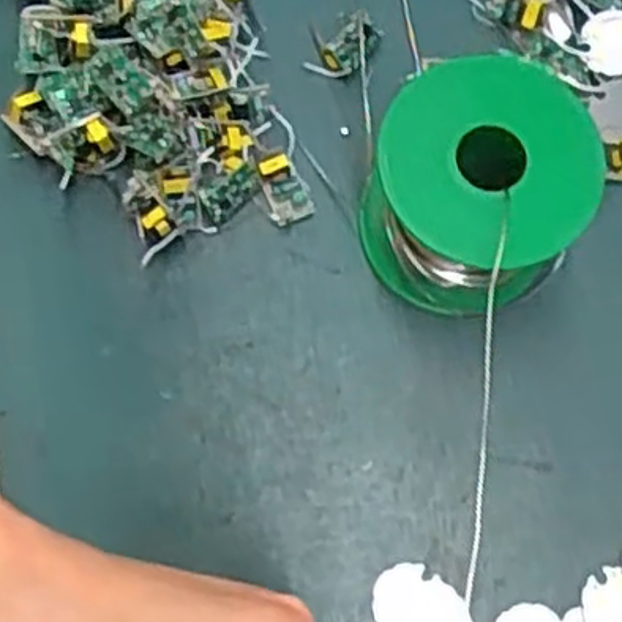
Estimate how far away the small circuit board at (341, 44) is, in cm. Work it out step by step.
Endpoints: (312, 36), (380, 36)
True span ~ 2.6 cm
Apparent span = 380 - 312 = 68 px
Focal length ~ 1020 px
Distance = focal length * true span / apparent span = 1020 * 2.6 / 68 = 39.0 cm
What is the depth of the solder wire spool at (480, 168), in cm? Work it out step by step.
Endpoints: (480, 53), (480, 313)
True span ~ 8.8 cm
Apparent span = 313 - 53 = 260 px
Distance = focal length * true span / apparent span = 1020 * 8.8 / 260 = 34.5 cm
